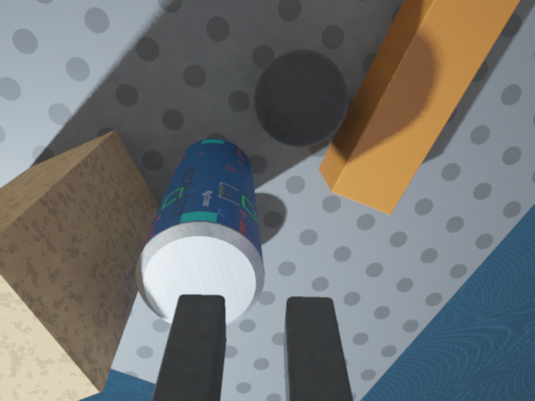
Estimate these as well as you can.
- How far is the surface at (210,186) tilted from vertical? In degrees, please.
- 0 deg
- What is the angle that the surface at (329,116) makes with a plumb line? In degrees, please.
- 60 deg
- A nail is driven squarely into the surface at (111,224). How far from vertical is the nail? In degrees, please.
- 90 deg
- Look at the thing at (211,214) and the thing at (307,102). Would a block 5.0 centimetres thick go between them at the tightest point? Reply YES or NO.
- NO
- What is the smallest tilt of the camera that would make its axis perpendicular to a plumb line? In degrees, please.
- 66 deg
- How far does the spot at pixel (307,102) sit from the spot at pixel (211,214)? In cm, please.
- 8.8 centimetres
